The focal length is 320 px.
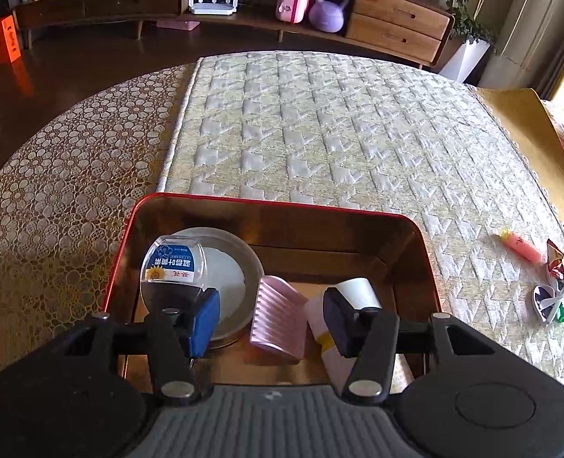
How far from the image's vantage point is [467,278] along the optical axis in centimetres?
26.0

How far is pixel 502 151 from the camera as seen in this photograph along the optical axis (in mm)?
410

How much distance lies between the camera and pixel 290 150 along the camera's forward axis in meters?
0.316

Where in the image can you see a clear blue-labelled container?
(173, 265)

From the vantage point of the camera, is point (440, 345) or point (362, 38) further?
point (362, 38)

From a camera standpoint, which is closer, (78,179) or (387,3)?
(78,179)

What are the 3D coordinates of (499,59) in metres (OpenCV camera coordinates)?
(1.255, -0.948, 1.317)

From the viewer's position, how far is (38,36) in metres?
1.331

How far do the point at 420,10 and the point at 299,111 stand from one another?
1409 mm

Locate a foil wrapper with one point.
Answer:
(557, 263)

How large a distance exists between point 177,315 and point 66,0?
6.517 ft

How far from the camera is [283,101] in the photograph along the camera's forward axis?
1.203ft

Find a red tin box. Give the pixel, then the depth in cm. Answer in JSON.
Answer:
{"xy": [421, 242], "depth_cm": 19.4}

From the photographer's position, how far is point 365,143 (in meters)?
0.345

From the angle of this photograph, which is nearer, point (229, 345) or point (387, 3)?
point (229, 345)

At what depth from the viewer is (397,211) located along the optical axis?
292mm

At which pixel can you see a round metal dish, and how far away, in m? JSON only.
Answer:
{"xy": [233, 276], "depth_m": 0.195}

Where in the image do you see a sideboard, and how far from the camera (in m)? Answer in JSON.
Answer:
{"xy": [395, 20], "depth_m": 1.252}

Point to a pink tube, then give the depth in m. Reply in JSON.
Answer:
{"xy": [521, 248], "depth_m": 0.282}

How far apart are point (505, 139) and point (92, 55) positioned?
5.878ft

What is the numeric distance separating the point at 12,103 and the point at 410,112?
5.389 feet

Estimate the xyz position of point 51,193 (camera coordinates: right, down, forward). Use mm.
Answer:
(-219, -32, 245)

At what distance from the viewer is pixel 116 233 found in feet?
0.774
